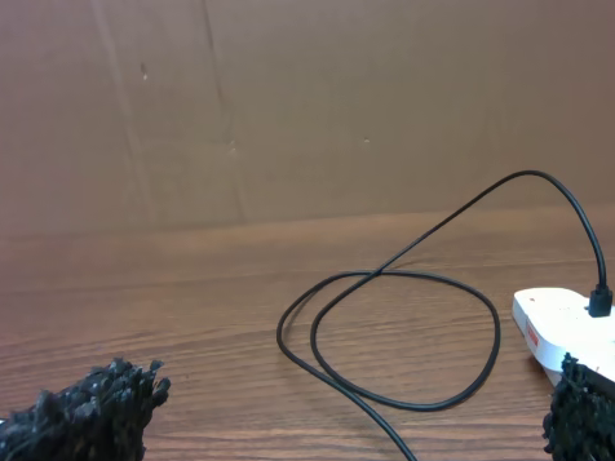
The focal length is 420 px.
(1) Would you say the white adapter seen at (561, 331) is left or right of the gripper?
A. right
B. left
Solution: A.
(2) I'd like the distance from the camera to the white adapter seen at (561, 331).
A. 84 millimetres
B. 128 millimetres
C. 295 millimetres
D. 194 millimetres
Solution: C.
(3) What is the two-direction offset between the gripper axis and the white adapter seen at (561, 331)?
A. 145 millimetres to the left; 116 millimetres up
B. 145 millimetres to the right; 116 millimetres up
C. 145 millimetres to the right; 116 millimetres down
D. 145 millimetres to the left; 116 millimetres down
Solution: C.
